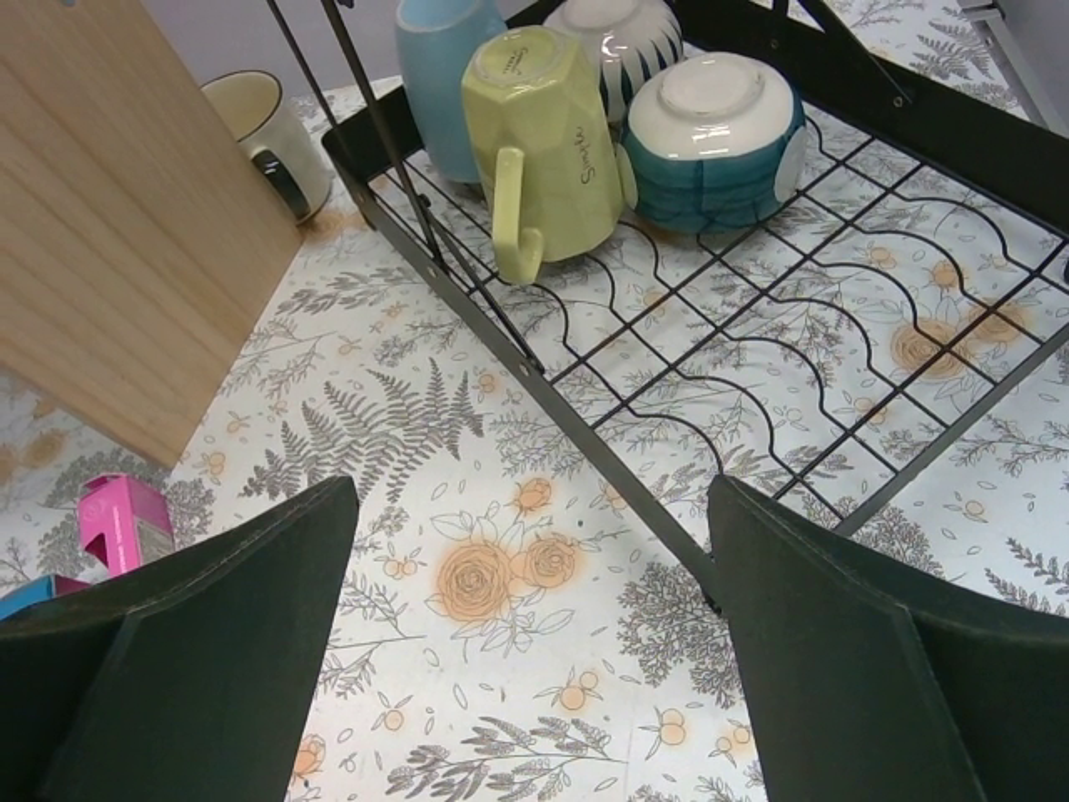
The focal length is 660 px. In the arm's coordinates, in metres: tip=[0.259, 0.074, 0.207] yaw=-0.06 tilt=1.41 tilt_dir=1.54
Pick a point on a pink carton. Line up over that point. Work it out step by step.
Pink carton: at (124, 522)
Spot straight below the gripper: (615, 652)
Gap right in the image ≈ -0.265 m
Gap up in the image ≈ 0.069 m
Image right, in the arm's axes = (cos(yaw), sin(yaw)) = (cos(-0.06), sin(-0.06)) = (0.998, -0.060)
Image up, in the arm's axes = (-sin(yaw), cos(yaw)) = (0.060, 0.998)
Move = gap right * image right + gap up * image up = -0.265 * (0.998, -0.060) + 0.069 * (0.060, 0.998) = (-0.260, 0.085) m
Goal = tip + move = (0.259, 0.074) + (-0.260, 0.085) = (-0.001, 0.159) m
Length of the move = sqrt((-0.260)^2 + 0.085^2) = 0.274 m
Lined up before moving (within 0.02 m)? 0.274 >= 0.02, so no
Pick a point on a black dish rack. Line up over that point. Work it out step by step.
Black dish rack: at (937, 146)
Spot straight below the gripper: (615, 652)
Gap right in the image ≈ 0.208 m
Gap up in the image ≈ 0.268 m
Image right, in the arm's axes = (cos(yaw), sin(yaw)) = (cos(-0.06), sin(-0.06)) = (0.998, -0.060)
Image up, in the arm's axes = (-sin(yaw), cos(yaw)) = (0.060, 0.998)
Move = gap right * image right + gap up * image up = 0.208 * (0.998, -0.060) + 0.268 * (0.060, 0.998) = (0.224, 0.255) m
Goal = tip + move = (0.259, 0.074) + (0.224, 0.255) = (0.483, 0.329) m
Length of the move = sqrt(0.224^2 + 0.255^2) = 0.339 m
Lined up before moving (within 0.02 m)? 0.339 >= 0.02, so no
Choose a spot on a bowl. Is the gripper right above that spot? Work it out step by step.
Bowl: at (710, 154)
Spot straight below the gripper: (615, 652)
Gap right in the image ≈ 0.075 m
Gap up in the image ≈ 0.244 m
Image right, in the arm's axes = (cos(yaw), sin(yaw)) = (cos(-0.06), sin(-0.06)) = (0.998, -0.060)
Image up, in the arm's axes = (-sin(yaw), cos(yaw)) = (0.060, 0.998)
Move = gap right * image right + gap up * image up = 0.075 * (0.998, -0.060) + 0.244 * (0.060, 0.998) = (0.089, 0.239) m
Goal = tip + move = (0.259, 0.074) + (0.089, 0.239) = (0.348, 0.313) m
Length of the move = sqrt(0.089^2 + 0.239^2) = 0.255 m
Lined up (within 0.02 m)? 0.255 >= 0.02, so no
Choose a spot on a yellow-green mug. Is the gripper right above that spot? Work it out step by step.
Yellow-green mug: at (531, 101)
Spot straight below the gripper: (615, 652)
Gap right in the image ≈ -0.014 m
Gap up in the image ≈ 0.240 m
Image right, in the arm's axes = (cos(yaw), sin(yaw)) = (cos(-0.06), sin(-0.06)) = (0.998, -0.060)
Image up, in the arm's axes = (-sin(yaw), cos(yaw)) = (0.060, 0.998)
Move = gap right * image right + gap up * image up = -0.014 * (0.998, -0.060) + 0.240 * (0.060, 0.998) = (0.000, 0.240) m
Goal = tip + move = (0.259, 0.074) + (0.000, 0.240) = (0.259, 0.314) m
Length of the move = sqrt(0.000^2 + 0.240^2) = 0.240 m
Lined up (within 0.02 m)? 0.240 >= 0.02, so no
